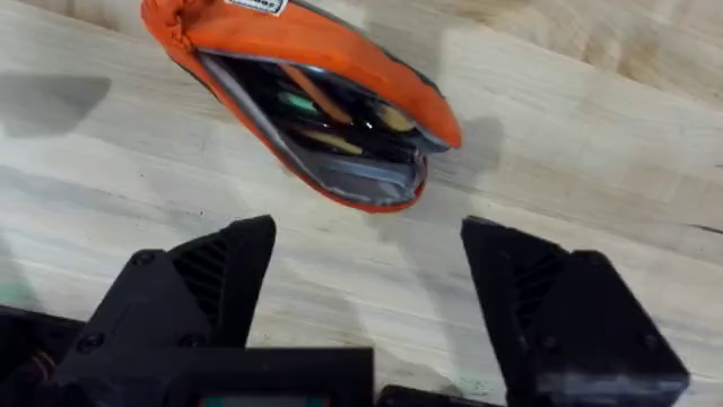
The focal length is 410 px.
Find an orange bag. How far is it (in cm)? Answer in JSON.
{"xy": [347, 113], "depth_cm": 31.3}
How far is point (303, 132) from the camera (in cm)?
31.9
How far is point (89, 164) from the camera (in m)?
0.35
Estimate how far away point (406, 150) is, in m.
0.32
